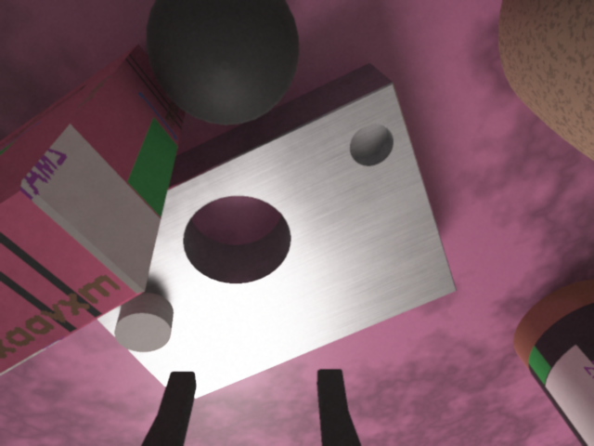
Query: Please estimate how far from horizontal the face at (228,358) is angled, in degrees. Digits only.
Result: 0
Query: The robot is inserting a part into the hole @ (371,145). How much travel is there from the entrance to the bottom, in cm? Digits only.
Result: 0.7
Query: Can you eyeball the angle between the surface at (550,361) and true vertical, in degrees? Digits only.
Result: 0
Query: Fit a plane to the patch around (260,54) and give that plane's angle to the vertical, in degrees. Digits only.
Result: 67
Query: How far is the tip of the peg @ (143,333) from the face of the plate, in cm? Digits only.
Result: 1.1
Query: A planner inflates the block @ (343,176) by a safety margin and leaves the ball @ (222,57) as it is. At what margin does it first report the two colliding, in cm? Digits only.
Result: 0.8
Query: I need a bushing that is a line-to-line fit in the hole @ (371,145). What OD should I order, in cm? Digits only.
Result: 1.5
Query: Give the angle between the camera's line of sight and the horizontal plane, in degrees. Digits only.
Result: 57
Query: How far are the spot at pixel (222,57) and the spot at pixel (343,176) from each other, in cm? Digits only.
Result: 5.9
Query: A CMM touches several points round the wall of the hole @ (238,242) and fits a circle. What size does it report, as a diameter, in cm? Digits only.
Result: 3.8
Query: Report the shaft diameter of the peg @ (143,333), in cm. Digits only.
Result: 2.0
